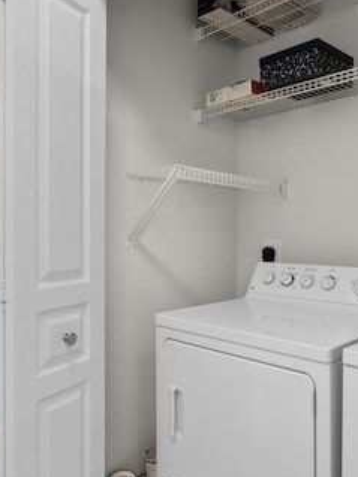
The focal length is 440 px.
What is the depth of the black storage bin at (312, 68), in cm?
177.6
